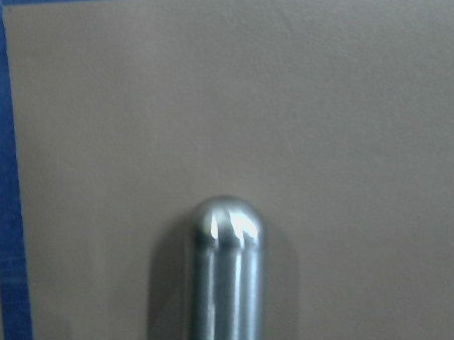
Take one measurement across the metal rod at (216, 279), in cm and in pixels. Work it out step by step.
Real size: about 2.1 cm
Edges: (191, 279), (262, 281)
Size in the image = sqrt((262 - 191)^2 + (281 - 279)^2) = 71 px
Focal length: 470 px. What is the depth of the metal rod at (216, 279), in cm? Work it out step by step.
Distance from the camera = focal length * real size / size in the image = 470 * 2.1 / 71 = 13.9 cm
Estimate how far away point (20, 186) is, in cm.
15.0
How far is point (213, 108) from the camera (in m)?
0.15
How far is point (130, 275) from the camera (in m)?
0.15
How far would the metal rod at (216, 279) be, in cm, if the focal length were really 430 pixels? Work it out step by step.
Distance from the camera = focal length * real size / size in the image = 430 * 2.1 / 71 = 12.7 cm
